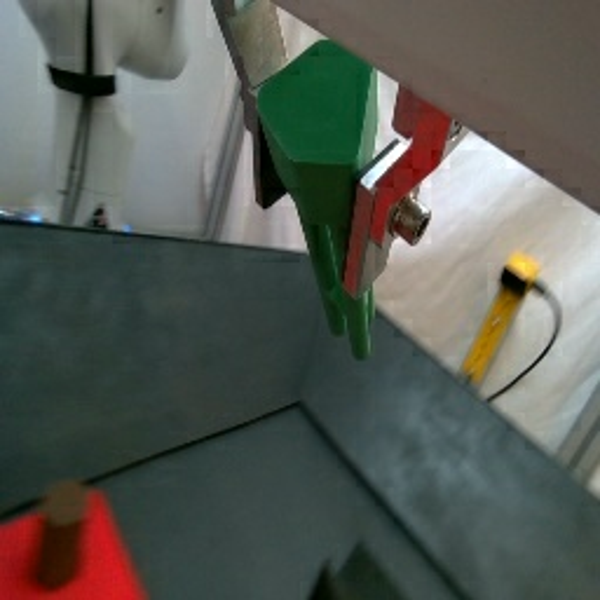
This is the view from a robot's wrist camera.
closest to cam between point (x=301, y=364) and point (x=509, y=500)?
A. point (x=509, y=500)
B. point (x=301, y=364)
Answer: A
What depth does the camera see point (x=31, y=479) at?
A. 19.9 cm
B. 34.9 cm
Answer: B
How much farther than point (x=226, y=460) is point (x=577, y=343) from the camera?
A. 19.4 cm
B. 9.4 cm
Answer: B
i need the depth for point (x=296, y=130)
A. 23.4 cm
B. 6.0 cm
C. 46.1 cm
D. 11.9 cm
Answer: D
